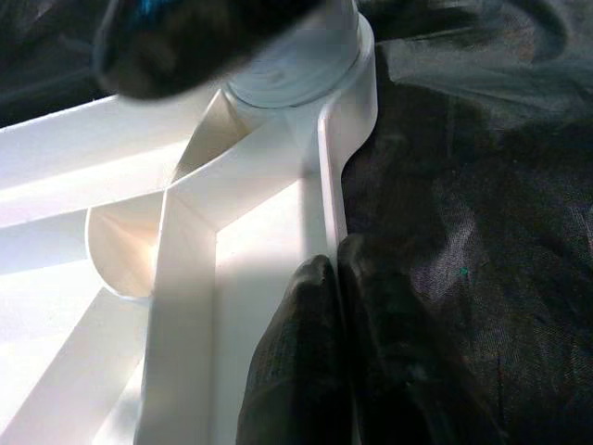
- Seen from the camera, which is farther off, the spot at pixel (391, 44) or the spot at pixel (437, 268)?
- the spot at pixel (391, 44)
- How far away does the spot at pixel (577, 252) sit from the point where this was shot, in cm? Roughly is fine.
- 11 cm
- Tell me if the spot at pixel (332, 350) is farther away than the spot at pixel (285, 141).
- no
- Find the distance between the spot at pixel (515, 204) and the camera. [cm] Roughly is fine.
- 12 cm
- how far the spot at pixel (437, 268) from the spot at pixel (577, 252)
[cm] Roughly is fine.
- 4 cm
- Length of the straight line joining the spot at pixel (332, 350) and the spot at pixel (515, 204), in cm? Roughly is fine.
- 9 cm
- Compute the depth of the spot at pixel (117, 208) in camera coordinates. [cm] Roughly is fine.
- 15 cm
